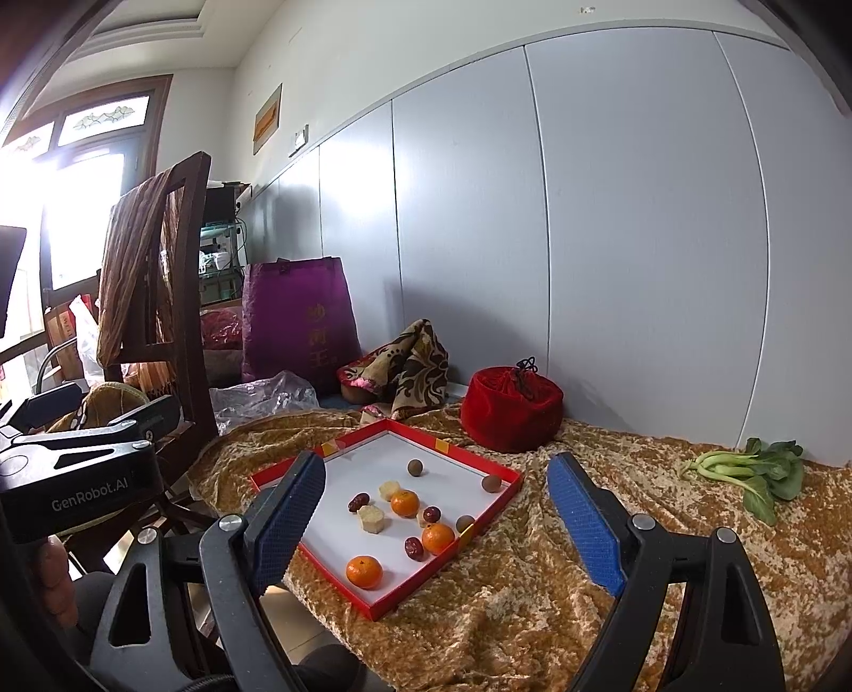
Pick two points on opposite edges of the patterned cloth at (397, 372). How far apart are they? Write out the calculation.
Physical span ~ 14.2 cm
Edges: (381, 346), (422, 412)
Span in the image = sqrt((422 - 381)**2 + (412 - 346)**2) = 78 px
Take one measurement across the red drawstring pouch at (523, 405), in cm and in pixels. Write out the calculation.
Physical span ~ 17.0 cm
Edges: (461, 420), (563, 396)
Span in the image = sqrt((563 - 461)**2 + (420 - 396)**2) = 105 px
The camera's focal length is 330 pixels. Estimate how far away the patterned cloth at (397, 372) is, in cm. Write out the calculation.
Distance = focal length * physical span / span in the image = 330 * 14.2 / 78 = 60.1 cm
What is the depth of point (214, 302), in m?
1.324
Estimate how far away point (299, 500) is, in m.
0.092
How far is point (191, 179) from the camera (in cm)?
38.9
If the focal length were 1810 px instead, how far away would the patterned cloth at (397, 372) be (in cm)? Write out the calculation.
Distance = focal length * physical span / span in the image = 1810 * 14.2 / 78 = 329.5 cm
